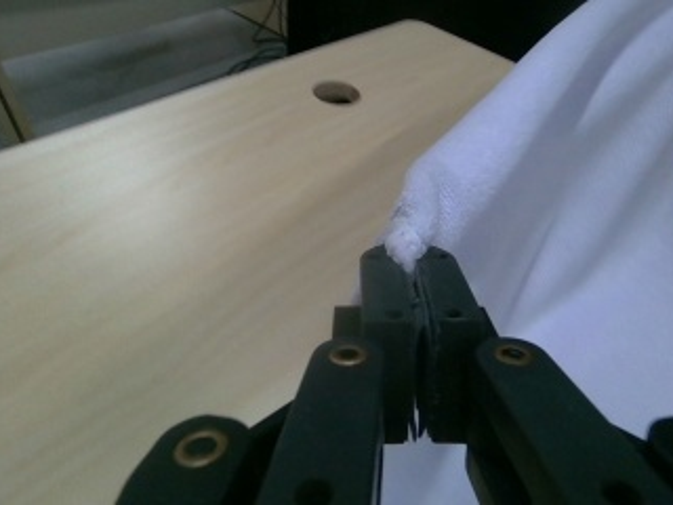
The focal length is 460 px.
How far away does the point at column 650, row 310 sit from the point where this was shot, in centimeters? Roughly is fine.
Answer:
It's 29 cm away.
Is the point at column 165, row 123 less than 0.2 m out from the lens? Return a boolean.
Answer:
False
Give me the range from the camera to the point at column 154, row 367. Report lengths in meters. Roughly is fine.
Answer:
It's 0.25 m away.
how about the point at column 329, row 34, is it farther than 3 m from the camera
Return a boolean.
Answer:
False
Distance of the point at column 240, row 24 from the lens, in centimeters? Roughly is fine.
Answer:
Its depth is about 212 cm.
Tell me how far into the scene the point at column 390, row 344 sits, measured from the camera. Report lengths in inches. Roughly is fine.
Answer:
Close to 3 in.
